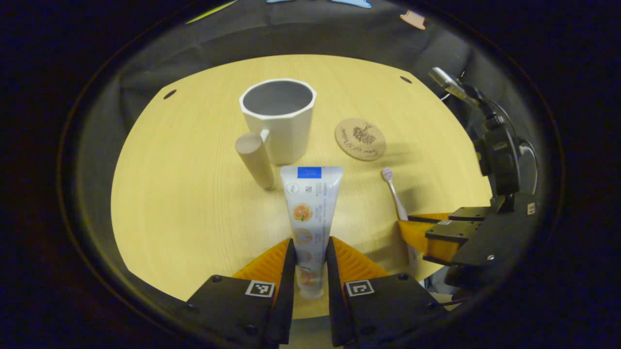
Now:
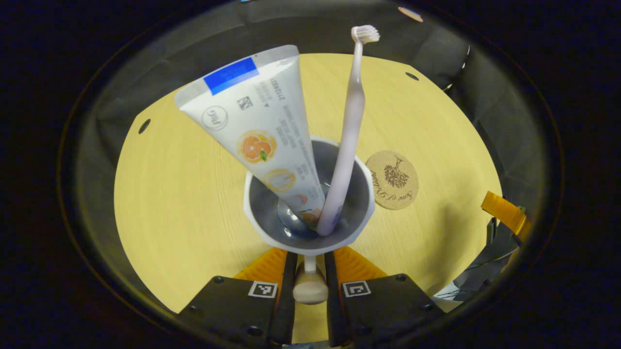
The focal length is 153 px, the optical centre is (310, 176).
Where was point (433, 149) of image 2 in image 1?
[410, 128]
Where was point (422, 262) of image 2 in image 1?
[385, 223]
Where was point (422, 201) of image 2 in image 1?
[387, 161]
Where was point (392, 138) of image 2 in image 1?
[367, 112]
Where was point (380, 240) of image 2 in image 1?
hidden
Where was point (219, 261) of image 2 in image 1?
[201, 179]
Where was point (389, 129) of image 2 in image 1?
[367, 107]
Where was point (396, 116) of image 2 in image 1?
[379, 100]
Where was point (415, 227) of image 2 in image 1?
[376, 180]
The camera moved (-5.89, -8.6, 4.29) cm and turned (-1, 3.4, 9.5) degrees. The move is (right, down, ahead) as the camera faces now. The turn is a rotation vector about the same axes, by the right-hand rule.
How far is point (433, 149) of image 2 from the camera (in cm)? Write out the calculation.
Same point in image 1: (410, 128)
Lens distortion: too large to triangulate
Depth ≈ 20.7 cm
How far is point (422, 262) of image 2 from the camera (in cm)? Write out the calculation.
Same point in image 1: (385, 223)
Lens distortion: too large to triangulate
Depth ≈ 13.5 cm
